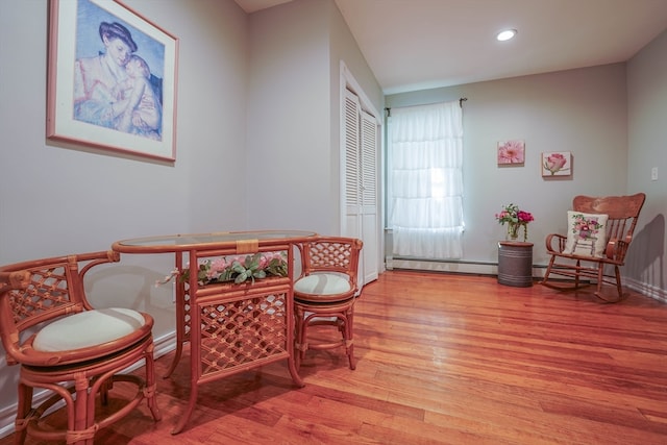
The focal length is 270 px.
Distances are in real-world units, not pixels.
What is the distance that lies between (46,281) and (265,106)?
1.81 m

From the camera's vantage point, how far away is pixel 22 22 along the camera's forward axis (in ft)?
3.58

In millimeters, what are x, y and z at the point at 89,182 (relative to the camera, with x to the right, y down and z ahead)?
(-1215, -197, 1327)

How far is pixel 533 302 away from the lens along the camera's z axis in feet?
8.65

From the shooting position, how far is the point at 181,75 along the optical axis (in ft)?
5.86

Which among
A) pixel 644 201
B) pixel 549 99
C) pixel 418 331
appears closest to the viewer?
pixel 418 331

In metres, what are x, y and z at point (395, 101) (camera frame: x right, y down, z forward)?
(0.95, -1.85, 4.09)

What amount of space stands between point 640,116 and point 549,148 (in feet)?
2.68

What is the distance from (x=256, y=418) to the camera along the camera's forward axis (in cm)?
115

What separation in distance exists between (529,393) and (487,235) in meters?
2.80

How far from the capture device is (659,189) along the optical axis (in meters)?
2.70

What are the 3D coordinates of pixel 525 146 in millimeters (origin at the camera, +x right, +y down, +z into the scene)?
(2554, -1010, 3547)

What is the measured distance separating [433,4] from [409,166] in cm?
195

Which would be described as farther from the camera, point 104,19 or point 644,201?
point 644,201

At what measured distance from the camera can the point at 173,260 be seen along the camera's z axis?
1.77m

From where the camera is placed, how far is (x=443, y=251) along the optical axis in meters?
3.82

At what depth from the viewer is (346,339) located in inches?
59.7

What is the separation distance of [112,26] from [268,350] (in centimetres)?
191

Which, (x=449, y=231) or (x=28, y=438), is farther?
(x=449, y=231)

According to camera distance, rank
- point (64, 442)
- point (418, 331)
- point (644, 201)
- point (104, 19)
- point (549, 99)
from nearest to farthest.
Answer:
point (64, 442), point (104, 19), point (418, 331), point (644, 201), point (549, 99)

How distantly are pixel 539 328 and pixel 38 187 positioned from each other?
312 cm

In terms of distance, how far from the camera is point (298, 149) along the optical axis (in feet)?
7.17
